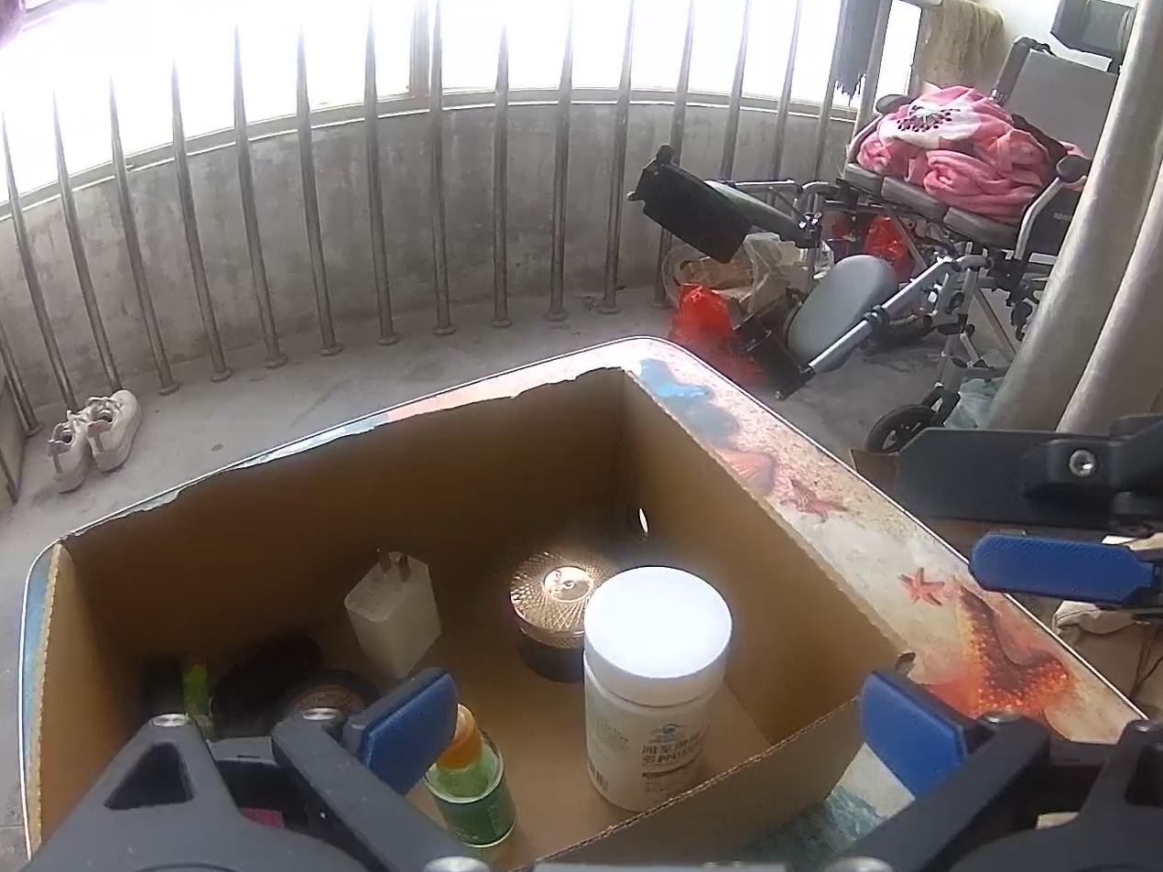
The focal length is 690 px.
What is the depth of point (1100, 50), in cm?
107.2
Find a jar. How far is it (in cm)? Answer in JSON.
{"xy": [660, 629], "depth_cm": 22.7}
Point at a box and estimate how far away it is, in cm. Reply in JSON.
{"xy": [584, 448], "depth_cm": 36.1}
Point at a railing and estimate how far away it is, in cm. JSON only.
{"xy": [594, 137], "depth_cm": 144.5}
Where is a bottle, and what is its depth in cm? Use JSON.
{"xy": [467, 779], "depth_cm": 22.8}
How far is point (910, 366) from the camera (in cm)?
164.5
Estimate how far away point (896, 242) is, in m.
1.405
